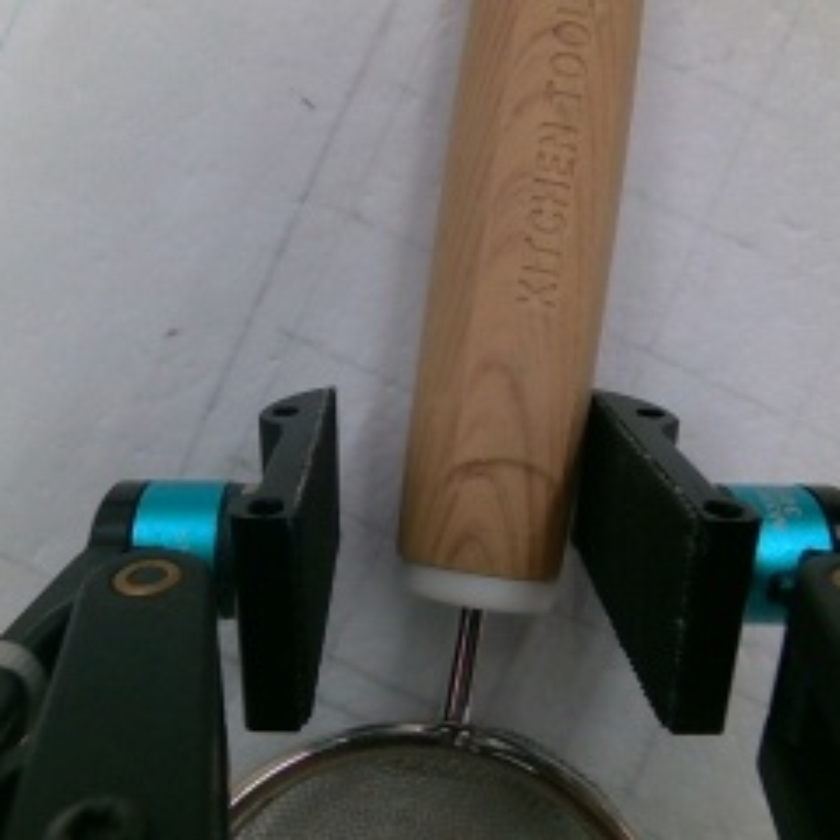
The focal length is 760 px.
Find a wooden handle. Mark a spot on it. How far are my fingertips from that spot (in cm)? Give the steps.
Where the fingertips would meet: pixel (457, 463), depth: about 11.2 cm
Wooden handle: pixel (533, 166), depth: about 9.5 cm
Ahead = object depth - fingertip depth = 9.5 - 11.2 = -1.7 cm
Right of the fingertips: about 0.8 cm
Down from the fingertips: about -3.8 cm
Distance = sqrt(ahead^2 + right^2 + down^2) = sqrt((-1.7)^2 + 0.8^2 + (-3.8)^2) = 4.2 cm
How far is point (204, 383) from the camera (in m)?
0.11
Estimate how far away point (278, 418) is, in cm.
8.6
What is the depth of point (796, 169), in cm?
10.8
